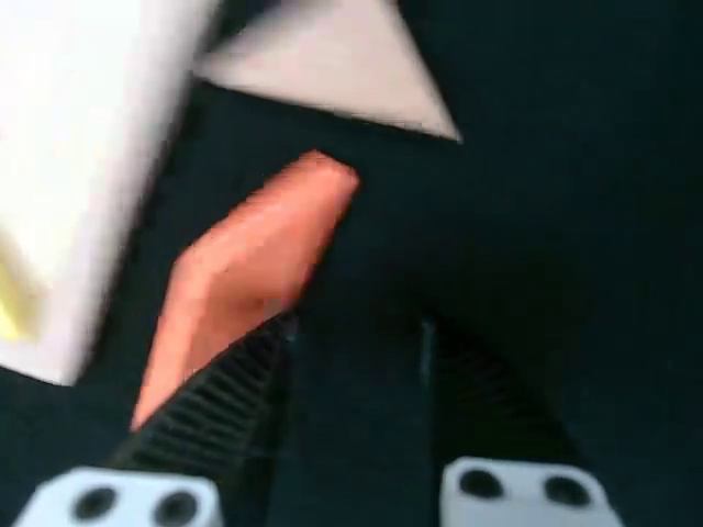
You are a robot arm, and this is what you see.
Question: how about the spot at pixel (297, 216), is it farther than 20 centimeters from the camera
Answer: No.

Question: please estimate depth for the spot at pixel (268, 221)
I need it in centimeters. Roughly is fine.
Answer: Approx. 10 centimeters.

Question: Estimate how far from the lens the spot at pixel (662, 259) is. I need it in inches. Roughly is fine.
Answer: Approx. 5 inches.

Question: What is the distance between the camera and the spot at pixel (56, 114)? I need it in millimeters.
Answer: Approx. 100 millimeters.

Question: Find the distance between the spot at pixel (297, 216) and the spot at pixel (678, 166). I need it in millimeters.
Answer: Approx. 81 millimeters.

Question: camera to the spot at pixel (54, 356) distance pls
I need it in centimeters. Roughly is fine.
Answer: Approx. 12 centimeters.

